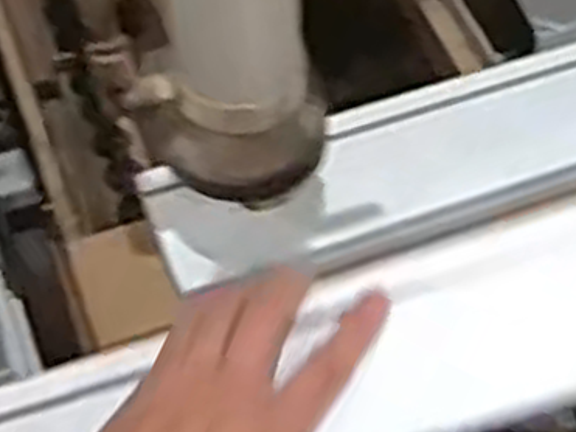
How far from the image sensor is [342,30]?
1.07 meters

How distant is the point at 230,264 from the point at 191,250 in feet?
0.07

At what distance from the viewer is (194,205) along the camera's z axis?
608mm

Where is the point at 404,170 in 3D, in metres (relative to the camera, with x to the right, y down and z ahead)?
(0.063, -0.025, 0.622)

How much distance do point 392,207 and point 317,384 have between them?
15.2 centimetres

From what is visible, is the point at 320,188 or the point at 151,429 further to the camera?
the point at 320,188

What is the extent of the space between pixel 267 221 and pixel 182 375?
136 millimetres

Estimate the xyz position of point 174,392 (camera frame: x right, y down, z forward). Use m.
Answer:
(-0.046, 0.073, 0.482)

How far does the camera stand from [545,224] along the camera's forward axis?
51.0 centimetres

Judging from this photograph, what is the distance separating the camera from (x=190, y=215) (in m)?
0.61

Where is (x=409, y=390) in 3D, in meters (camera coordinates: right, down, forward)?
(0.052, 0.075, 0.495)

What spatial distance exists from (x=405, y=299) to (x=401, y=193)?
11.7cm

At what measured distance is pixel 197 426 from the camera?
470 millimetres

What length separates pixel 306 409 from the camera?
48.1cm

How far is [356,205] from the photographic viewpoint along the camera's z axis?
0.61 m

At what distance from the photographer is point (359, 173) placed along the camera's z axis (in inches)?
24.38

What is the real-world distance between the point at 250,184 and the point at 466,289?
112 millimetres

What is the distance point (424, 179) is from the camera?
2.035ft

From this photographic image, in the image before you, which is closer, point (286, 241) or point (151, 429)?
point (151, 429)

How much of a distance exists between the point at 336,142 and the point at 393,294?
0.14m
